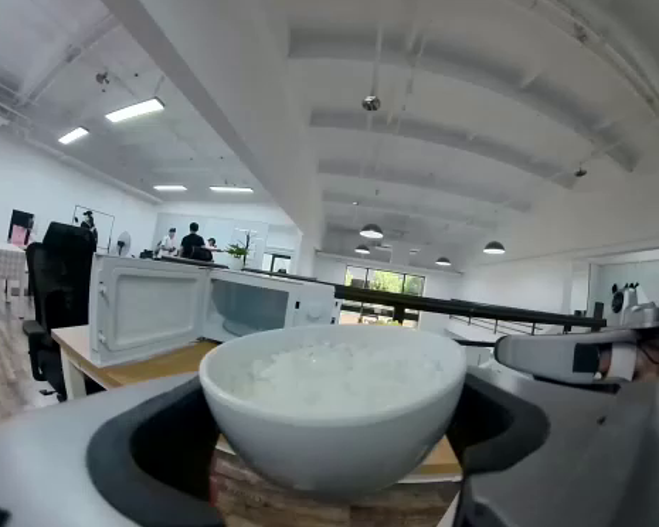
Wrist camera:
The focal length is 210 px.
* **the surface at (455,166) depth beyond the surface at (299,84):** 1.15 m
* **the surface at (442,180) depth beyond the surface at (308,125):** 0.98 m
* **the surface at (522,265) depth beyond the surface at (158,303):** 4.01 m
